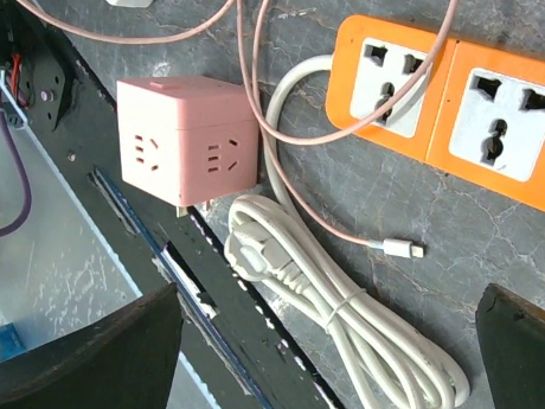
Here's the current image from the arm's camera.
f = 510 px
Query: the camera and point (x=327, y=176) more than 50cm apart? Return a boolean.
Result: False
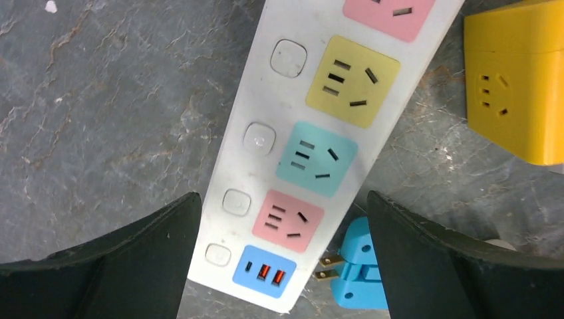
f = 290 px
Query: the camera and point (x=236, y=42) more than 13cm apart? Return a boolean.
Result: True
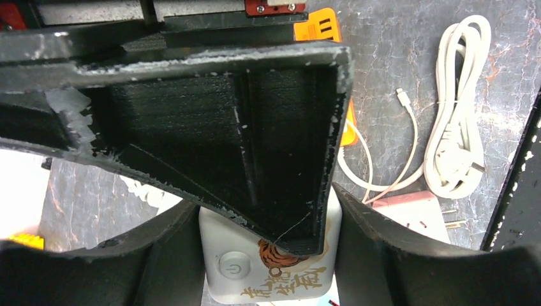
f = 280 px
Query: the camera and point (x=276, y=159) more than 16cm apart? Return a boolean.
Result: False
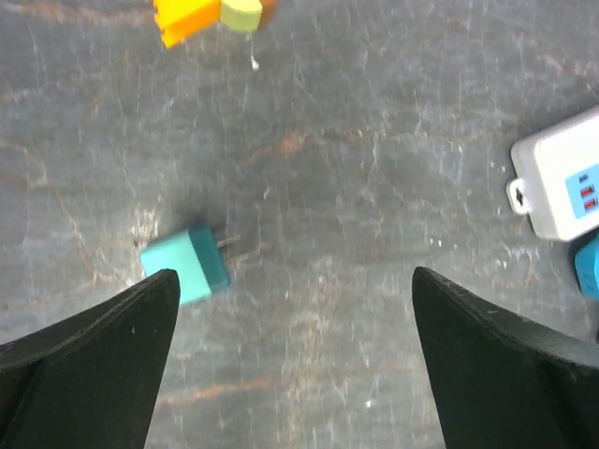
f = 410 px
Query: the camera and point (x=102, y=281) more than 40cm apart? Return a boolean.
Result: False
